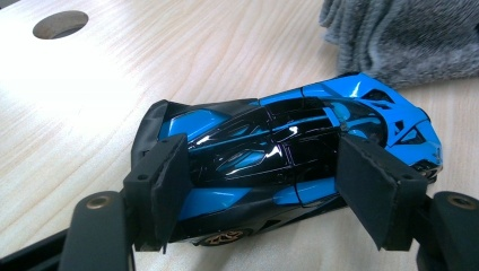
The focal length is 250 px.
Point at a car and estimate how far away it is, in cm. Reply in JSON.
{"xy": [263, 140], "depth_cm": 9.6}
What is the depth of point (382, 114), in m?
0.111
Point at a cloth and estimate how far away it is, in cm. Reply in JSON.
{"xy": [406, 41], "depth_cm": 15.2}
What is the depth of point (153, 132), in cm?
10.1
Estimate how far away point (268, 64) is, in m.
0.187
